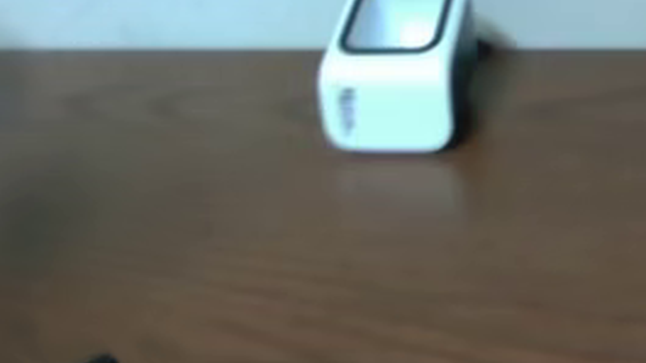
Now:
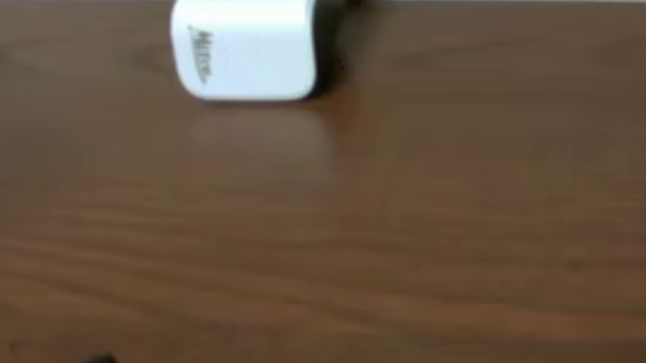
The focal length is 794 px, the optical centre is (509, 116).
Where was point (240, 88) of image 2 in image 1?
[380, 141]
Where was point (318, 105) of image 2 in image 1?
[452, 157]
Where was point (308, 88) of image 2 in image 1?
[444, 142]
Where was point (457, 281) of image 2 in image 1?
[591, 339]
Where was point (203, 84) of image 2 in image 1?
[347, 136]
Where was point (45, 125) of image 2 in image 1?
[205, 172]
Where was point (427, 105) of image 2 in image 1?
[558, 158]
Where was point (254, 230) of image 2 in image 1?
[396, 280]
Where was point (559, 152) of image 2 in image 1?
out of view
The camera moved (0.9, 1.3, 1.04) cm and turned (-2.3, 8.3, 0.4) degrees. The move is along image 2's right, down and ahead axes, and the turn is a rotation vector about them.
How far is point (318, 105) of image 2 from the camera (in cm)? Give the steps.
Same point in image 1: (452, 157)
Lens distortion: small
With the camera's turn undone = (452, 157) rotated by (2.3, -8.3, -0.4) degrees = (335, 126)
Disparity in y = 126 - 105 = 21 px
Pixels from centre = 126 - 116 = 10 px
Depth = (focal length * move down - pixels from centre * move ahead) / disparity = (794 * 1.3 - 10 * 1.04) / 21 = (1032.2 - 10.4) / 21 = 1021.8 / 21 = 48.7 cm
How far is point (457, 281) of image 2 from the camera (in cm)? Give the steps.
Same point in image 1: (591, 339)
Lens distortion: small
With the camera's turn undone = (591, 339) rotated by (2.3, -8.3, -0.4) degrees = (477, 304)
Disparity in y = 304 - 281 = 23 px
Pixels from centre = 304 - 116 = 188 px
Depth = (focal length * move down - pixels from centre * move ahead) / disparity = (794 * 1.3 - 188 * 1.04) / 23 = (1032.2 - 195.52) / 23 = 836.68 / 23 = 36.4 cm
